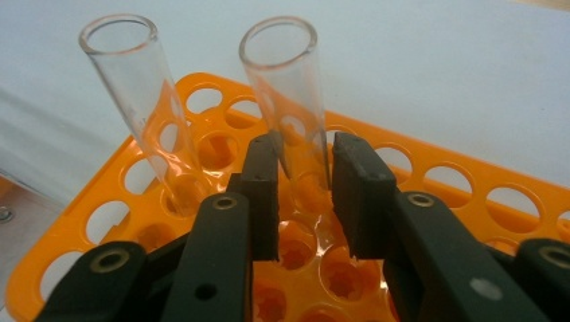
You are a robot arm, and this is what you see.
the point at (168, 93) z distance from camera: 73 mm.
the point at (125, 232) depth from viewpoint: 109 mm.
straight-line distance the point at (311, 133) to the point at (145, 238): 78 mm.
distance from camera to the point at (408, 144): 121 mm.
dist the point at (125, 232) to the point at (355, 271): 85 mm.
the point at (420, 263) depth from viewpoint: 57 mm.
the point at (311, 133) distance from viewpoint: 72 mm.
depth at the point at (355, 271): 98 mm.
